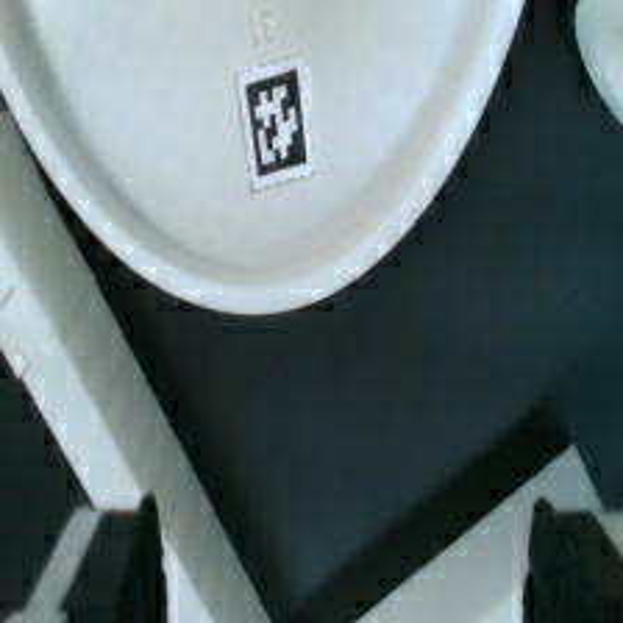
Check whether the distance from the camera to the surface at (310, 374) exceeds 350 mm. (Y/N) N
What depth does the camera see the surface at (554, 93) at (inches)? Approximately 6.1 in.
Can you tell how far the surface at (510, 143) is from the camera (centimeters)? Somewhere near 16.1 cm.
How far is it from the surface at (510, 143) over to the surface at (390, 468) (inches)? 3.5 in or so.
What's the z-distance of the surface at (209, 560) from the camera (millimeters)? That's 196 mm.
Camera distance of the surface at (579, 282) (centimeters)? 17.0 cm from the camera.
